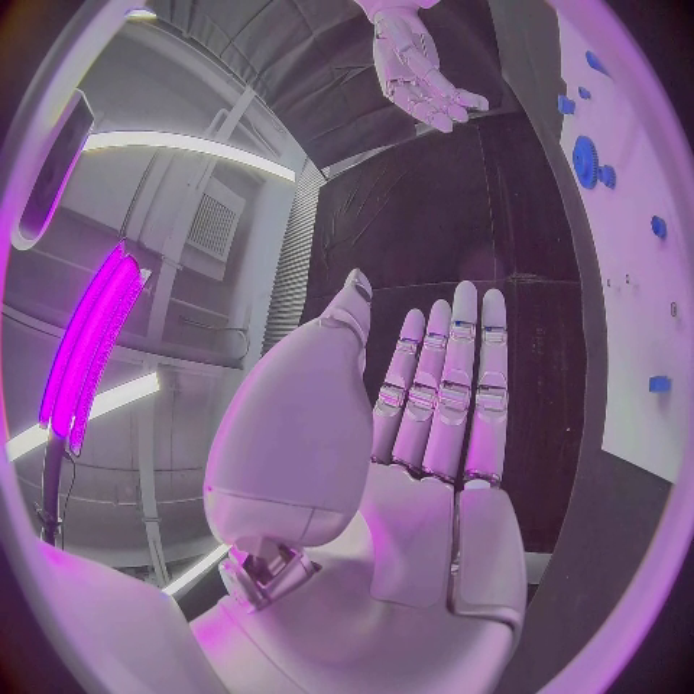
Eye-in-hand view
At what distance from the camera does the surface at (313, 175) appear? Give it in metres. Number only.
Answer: 1.54
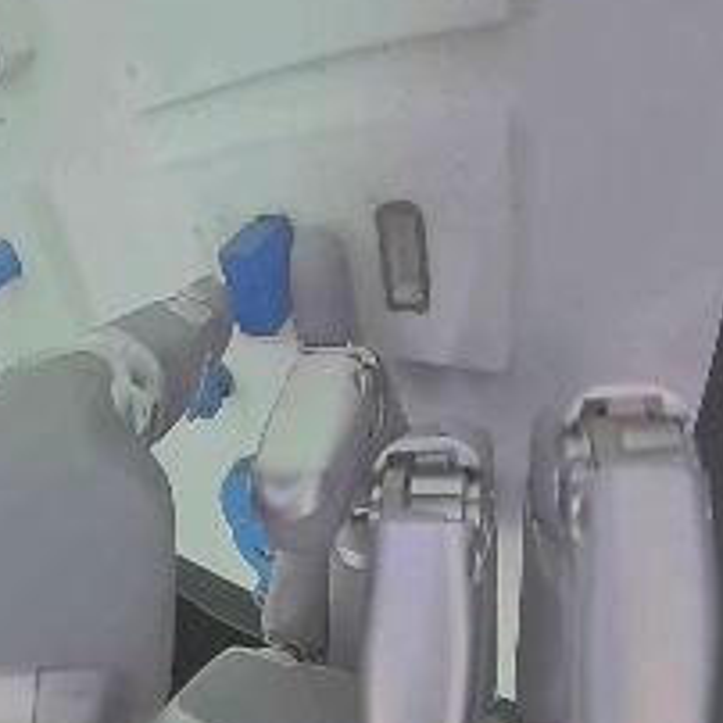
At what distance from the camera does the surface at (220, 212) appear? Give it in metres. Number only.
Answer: 0.14
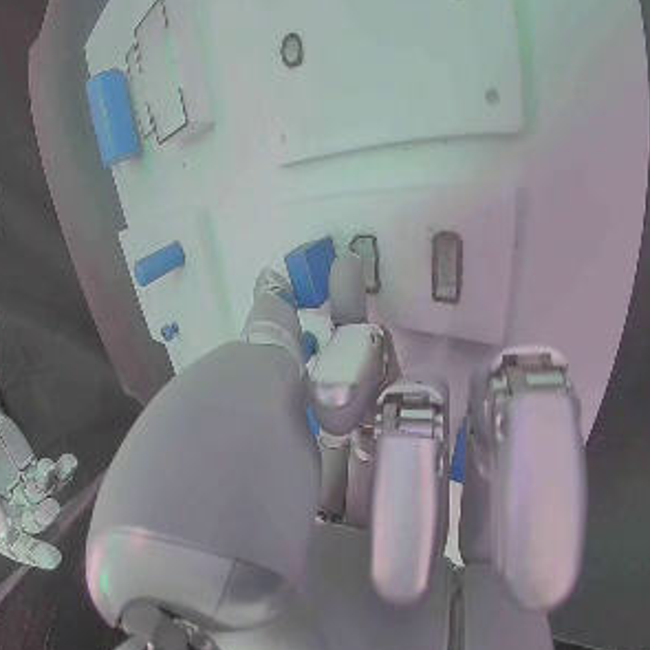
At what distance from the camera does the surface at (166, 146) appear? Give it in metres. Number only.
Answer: 0.19
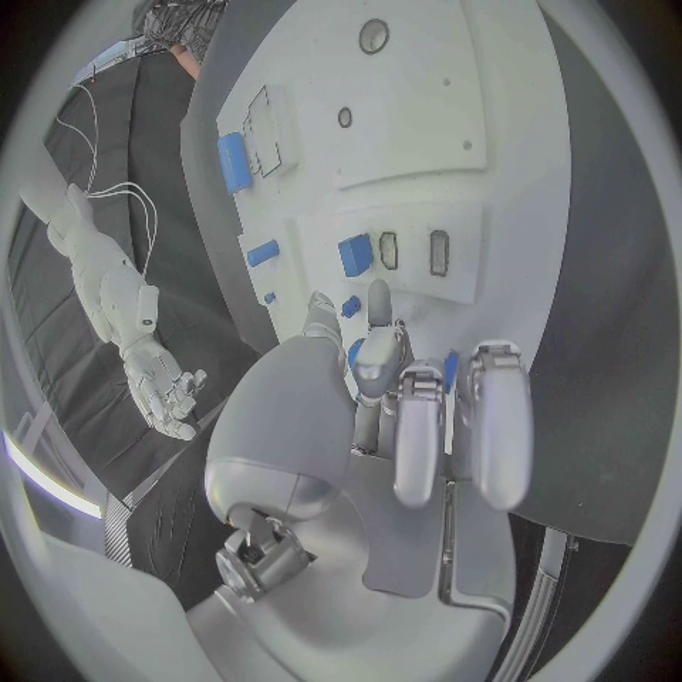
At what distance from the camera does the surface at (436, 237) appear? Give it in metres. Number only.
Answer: 0.11
